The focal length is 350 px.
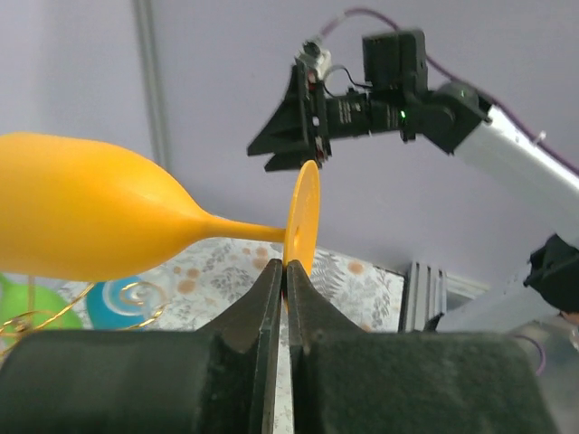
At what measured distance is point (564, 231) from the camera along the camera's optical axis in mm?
399

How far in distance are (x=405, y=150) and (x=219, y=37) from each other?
45.9 centimetres

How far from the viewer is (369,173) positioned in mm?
810

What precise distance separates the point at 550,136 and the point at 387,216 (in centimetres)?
36.1

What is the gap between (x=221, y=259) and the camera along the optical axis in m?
0.860

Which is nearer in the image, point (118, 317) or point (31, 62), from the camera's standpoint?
point (118, 317)

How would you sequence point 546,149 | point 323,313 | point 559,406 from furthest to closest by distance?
1. point 559,406
2. point 546,149
3. point 323,313

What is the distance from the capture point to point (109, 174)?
6.57 inches

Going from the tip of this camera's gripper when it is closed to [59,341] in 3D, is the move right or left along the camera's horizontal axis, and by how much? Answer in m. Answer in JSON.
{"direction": "left", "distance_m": 0.019}

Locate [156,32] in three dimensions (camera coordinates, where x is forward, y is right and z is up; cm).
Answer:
(76.8, -30.0, 41.8)

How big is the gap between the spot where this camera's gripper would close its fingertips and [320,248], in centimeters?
79.8

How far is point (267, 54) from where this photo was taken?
0.721 meters

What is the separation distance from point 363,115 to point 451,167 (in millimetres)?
386

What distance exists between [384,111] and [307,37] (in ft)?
1.108

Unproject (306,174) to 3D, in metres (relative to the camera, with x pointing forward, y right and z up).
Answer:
(0.164, 0.007, 0.022)

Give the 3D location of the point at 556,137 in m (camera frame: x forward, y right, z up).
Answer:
(0.637, 0.486, 0.153)

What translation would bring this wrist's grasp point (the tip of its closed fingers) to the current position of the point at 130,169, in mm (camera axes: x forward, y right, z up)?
(23, -76, 44)

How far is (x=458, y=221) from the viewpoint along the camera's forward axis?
814 millimetres

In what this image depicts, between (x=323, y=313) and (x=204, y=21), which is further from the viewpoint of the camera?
(x=204, y=21)

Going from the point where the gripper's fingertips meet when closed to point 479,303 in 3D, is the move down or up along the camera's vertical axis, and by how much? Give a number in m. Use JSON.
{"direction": "down", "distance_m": 0.105}

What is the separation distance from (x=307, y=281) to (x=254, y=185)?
84.3 cm

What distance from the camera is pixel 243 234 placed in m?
0.171

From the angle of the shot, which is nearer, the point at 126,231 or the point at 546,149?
the point at 126,231

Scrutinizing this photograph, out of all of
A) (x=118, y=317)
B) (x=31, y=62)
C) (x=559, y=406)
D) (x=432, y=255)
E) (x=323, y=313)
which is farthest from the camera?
(x=432, y=255)

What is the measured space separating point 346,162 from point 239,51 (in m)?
0.331

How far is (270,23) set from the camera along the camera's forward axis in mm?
681

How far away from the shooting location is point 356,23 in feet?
2.077
